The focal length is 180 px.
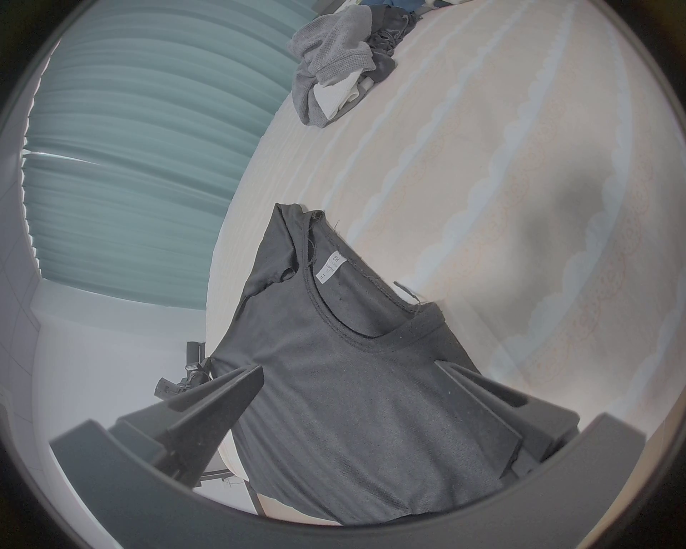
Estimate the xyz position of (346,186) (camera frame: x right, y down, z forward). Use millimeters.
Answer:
(5, -98, 194)

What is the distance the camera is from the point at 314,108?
0.25m

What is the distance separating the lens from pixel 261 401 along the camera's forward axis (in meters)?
0.24

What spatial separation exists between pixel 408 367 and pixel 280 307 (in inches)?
7.30

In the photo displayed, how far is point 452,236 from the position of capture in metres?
0.11

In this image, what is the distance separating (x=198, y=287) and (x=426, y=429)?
2.53 metres

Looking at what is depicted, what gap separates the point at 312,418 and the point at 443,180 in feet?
0.81

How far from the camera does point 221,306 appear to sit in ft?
2.00

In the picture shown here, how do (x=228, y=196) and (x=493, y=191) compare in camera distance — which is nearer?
(x=493, y=191)

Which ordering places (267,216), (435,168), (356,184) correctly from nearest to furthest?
(435,168)
(356,184)
(267,216)

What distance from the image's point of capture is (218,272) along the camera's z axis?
2.758 ft

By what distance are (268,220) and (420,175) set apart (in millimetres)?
316

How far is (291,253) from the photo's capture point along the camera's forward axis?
0.749 feet

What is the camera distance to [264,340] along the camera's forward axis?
0.27m

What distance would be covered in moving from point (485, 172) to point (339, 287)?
147 mm

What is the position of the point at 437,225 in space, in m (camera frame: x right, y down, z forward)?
(0.065, -0.033, 0.115)

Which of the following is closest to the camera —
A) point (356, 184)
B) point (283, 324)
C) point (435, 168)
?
point (435, 168)

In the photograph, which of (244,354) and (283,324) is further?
(244,354)

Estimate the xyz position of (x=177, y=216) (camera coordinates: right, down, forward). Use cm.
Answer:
(-143.4, -50.6, 122.4)

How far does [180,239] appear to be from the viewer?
1388 millimetres

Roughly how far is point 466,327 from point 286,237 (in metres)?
0.23

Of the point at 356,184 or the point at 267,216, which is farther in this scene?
the point at 267,216

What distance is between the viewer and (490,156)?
9.0 cm
